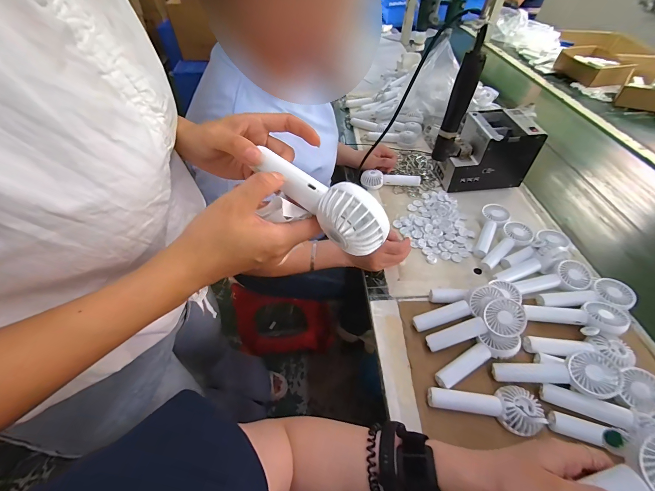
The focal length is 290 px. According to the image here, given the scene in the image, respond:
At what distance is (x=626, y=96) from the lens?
100.3 centimetres

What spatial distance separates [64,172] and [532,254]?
657 mm

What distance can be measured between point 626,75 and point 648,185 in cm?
60.4

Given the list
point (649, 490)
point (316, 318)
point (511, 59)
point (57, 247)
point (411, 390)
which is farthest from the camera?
point (511, 59)

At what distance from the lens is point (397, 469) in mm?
279

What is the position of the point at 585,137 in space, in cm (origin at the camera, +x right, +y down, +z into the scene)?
(80.7, -33.8, 89.9)

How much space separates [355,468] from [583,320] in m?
0.427

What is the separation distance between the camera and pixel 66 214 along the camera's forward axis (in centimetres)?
15.5

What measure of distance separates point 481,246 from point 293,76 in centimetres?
47.8

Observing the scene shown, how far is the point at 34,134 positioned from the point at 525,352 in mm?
592

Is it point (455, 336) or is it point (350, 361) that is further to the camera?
point (350, 361)

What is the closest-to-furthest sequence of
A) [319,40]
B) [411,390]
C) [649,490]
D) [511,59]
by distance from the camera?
[649,490] → [411,390] → [319,40] → [511,59]

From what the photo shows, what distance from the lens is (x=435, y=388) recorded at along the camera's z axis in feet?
1.301

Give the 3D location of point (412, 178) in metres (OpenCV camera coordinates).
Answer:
(0.211, -0.166, 0.715)

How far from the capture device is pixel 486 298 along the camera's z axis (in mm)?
452

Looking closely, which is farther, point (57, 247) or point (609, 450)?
point (609, 450)

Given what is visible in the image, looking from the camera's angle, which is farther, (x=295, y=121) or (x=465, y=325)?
(x=465, y=325)

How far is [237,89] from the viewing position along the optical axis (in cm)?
42.1

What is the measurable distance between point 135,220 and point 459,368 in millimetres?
444

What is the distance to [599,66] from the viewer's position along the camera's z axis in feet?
3.511

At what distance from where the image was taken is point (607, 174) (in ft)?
2.580

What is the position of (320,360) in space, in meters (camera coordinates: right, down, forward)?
(-0.028, 0.447, 1.122)

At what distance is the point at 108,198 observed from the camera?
0.174 m
